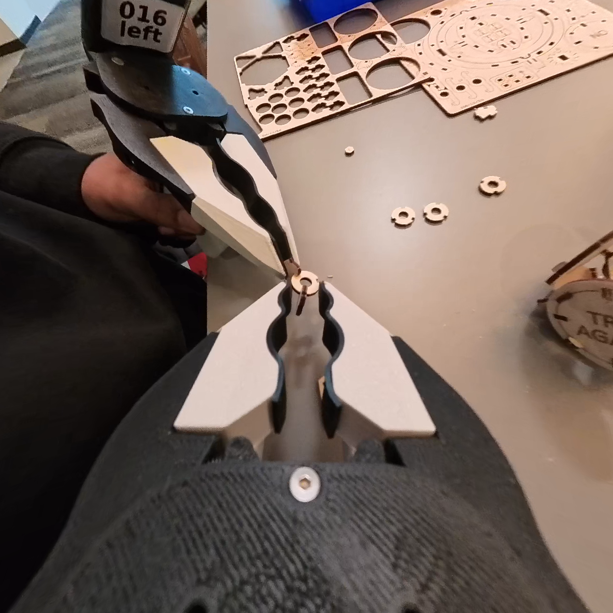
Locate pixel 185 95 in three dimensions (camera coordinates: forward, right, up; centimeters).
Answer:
(16.0, -7.6, 13.2)

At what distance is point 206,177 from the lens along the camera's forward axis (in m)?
0.145

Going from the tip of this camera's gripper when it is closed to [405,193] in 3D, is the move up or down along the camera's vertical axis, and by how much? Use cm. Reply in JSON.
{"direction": "up", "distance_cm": 7.8}

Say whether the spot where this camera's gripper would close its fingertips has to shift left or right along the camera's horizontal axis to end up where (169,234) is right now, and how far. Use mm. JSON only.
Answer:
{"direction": "left", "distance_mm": 110}

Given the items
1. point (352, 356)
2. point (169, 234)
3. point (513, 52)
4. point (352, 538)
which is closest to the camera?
point (352, 538)

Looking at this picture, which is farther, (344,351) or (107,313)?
(107,313)

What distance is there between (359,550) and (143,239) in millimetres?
248

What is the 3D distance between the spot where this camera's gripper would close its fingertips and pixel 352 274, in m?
0.053

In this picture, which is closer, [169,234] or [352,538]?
[352,538]

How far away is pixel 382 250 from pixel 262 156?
108 mm

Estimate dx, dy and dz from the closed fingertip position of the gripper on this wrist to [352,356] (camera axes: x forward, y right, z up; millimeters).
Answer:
(-68, 15, -31)

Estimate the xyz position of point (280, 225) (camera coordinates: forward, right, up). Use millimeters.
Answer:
(155, -16, 49)

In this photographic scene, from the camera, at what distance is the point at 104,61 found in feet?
0.463

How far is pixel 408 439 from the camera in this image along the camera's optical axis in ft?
0.203

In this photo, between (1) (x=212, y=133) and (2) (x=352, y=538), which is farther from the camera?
(1) (x=212, y=133)

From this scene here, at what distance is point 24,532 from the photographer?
107mm

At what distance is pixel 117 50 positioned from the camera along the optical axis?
150 millimetres

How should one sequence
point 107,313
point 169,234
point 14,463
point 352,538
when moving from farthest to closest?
1. point 169,234
2. point 107,313
3. point 14,463
4. point 352,538

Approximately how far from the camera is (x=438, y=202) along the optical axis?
20.3cm

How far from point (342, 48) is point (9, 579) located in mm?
489

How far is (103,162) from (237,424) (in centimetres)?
22.9

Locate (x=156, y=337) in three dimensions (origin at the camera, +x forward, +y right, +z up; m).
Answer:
(0.164, -0.096, -0.020)

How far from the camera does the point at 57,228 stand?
0.174 metres

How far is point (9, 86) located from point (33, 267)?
12.332ft

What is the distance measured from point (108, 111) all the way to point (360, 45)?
31.5cm

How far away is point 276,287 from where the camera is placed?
0.123 meters

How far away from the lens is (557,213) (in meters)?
0.182
